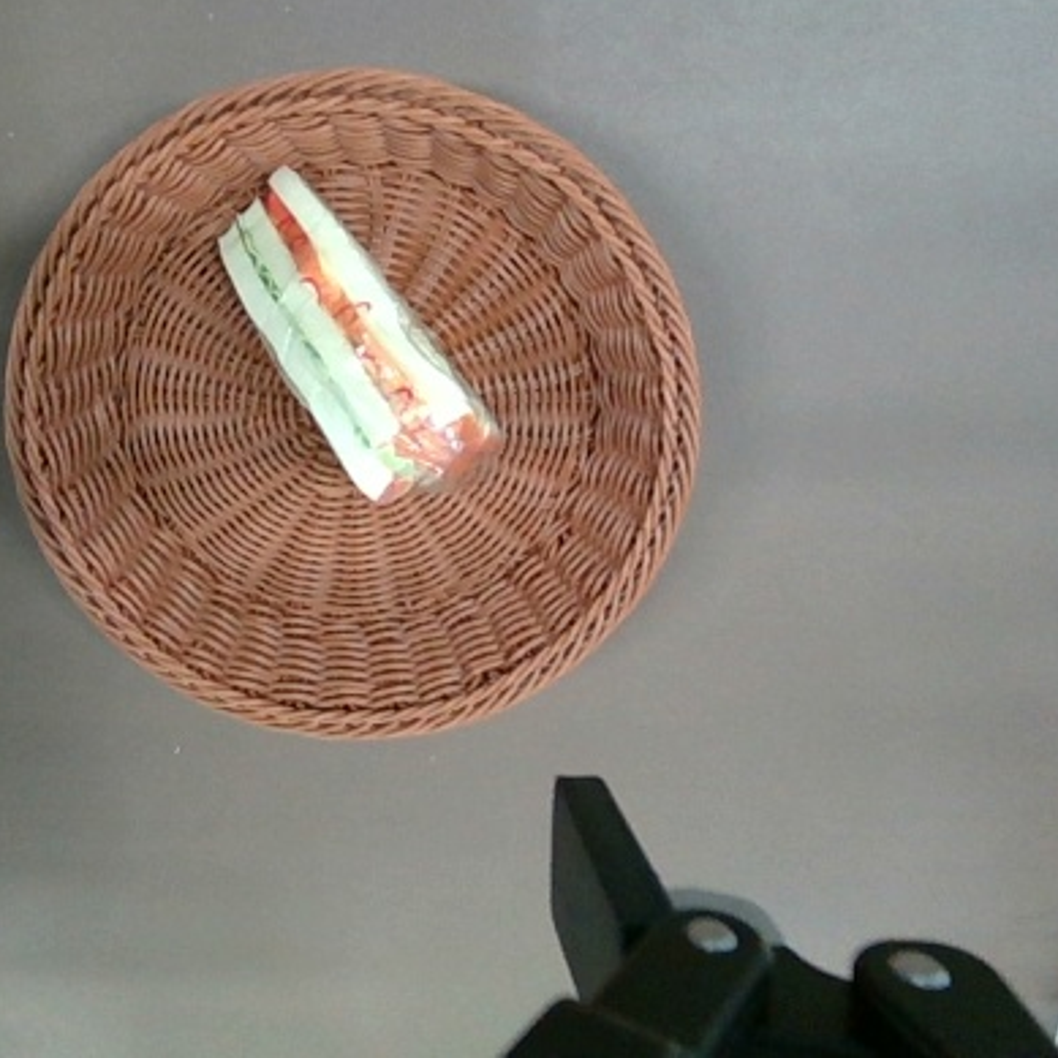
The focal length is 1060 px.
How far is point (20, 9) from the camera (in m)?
0.45
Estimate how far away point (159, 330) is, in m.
0.47
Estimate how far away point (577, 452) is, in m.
0.49
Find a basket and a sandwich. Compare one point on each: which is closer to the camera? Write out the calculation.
Basket: pixel (169, 572), depth ~ 50.2 cm
Sandwich: pixel (349, 335), depth ~ 38.8 cm
Comparison: 38.8 < 50.2
Closer: sandwich
